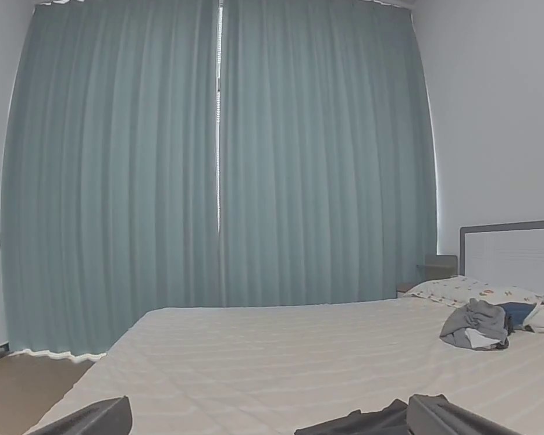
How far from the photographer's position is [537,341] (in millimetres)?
793

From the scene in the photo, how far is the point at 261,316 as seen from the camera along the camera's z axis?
1.488 m

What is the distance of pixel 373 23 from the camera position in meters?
2.348

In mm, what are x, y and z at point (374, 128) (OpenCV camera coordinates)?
(778, -693, 2235)

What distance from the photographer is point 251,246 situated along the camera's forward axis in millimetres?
2024

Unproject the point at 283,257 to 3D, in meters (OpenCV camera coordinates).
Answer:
(0.075, 0.274, 2.045)

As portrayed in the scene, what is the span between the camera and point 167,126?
202.8 cm

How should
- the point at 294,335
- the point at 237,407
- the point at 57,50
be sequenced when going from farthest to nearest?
the point at 57,50 → the point at 294,335 → the point at 237,407

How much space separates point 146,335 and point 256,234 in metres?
1.106

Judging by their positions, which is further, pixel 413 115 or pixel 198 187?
pixel 413 115

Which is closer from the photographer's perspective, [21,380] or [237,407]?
[237,407]

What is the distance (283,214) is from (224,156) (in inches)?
22.39

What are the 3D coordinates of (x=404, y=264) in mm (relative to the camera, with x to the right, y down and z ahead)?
(1015, 347, 2192)

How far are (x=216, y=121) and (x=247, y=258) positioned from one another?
976 mm

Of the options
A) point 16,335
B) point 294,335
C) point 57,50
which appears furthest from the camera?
point 57,50

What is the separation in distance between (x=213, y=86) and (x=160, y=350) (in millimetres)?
1824

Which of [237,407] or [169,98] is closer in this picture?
[237,407]

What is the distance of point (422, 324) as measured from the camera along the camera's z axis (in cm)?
115.8

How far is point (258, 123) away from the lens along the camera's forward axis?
2113mm

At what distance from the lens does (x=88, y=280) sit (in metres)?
1.850

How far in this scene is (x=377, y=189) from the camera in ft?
7.195

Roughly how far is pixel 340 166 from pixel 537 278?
144.1 centimetres

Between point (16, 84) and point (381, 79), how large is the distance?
9.592 feet
